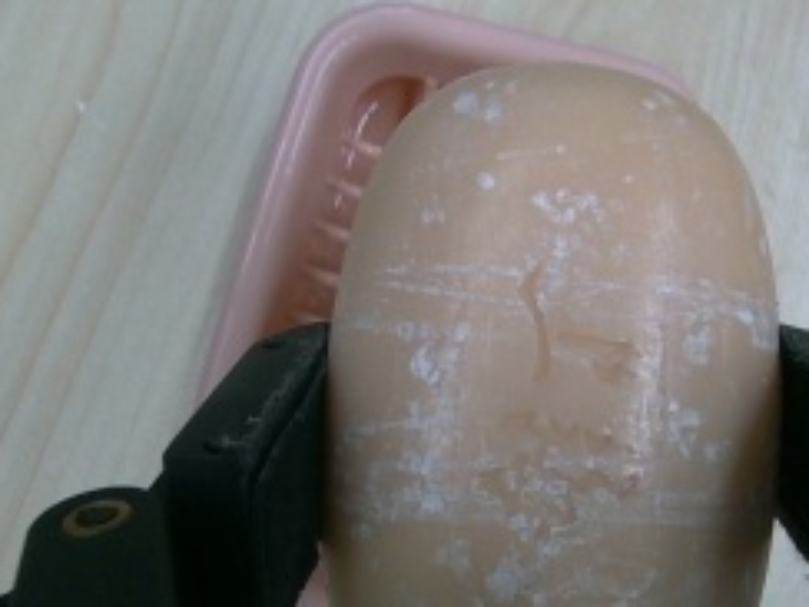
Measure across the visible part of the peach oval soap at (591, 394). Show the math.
Physical span ≈ 5.3 cm
Endpoints: (329, 394), (777, 394)
Apparent span = 777 − 329 = 448 px
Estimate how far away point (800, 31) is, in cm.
17.4
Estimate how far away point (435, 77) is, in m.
0.15
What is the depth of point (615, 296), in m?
0.08
